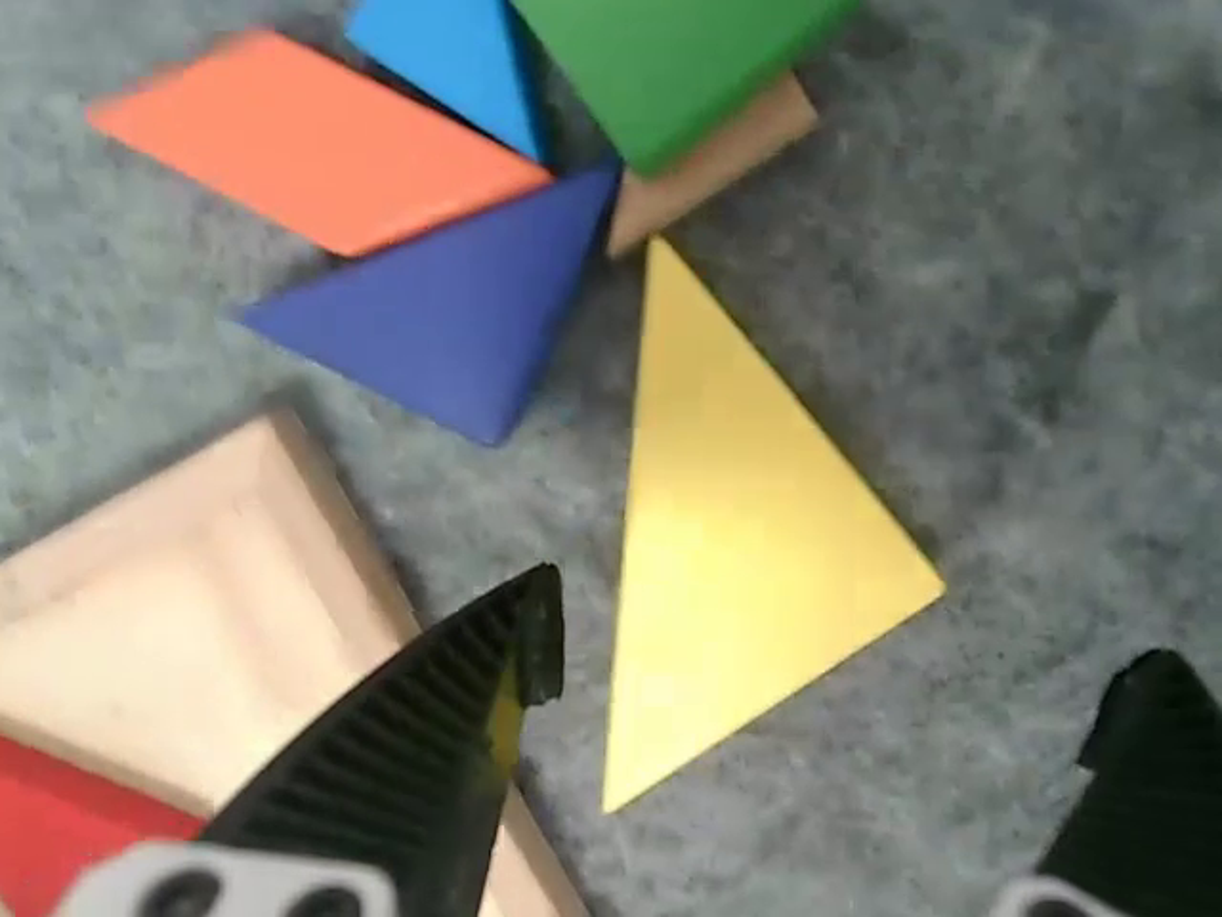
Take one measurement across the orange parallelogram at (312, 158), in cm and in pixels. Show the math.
Real size ≈ 2.5 cm
Endpoints: (279, 223), (356, 74)
Size in pixels = √((356 − 279)² + (223 − 74)²) = 168 px
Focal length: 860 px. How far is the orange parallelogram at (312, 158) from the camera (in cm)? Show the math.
Distance = focal length × real size / size in pixels = 860 × 2.5 / 168 = 12.8 cm
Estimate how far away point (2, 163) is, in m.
0.149
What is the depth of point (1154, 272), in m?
0.121
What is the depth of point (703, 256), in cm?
13.2
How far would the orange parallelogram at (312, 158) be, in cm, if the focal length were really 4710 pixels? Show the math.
Distance = focal length × real size / size in pixels = 4710 × 2.5 / 168 = 70.1 cm
